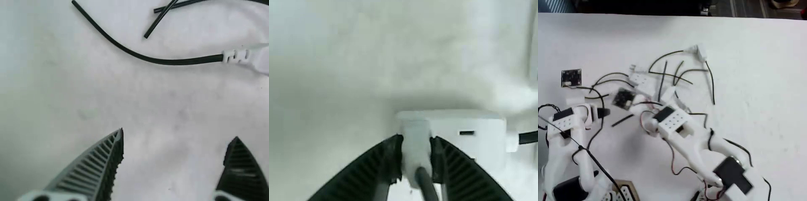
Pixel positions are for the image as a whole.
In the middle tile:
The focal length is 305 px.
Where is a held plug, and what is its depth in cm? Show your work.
Location: (414, 130)
Endpoints: (402, 154), (430, 152)
Size in pixels = √((430 − 402)² + (154 − 152)²) = 28 px
Actual size ≈ 1.2 cm
Depth = focal length × actual size / size in pixels = 305 × 1.2 / 28 = 13.1 cm
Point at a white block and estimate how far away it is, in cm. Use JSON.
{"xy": [467, 136], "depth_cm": 15.7}
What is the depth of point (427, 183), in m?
0.114
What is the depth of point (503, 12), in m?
0.154
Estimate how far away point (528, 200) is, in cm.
17.4
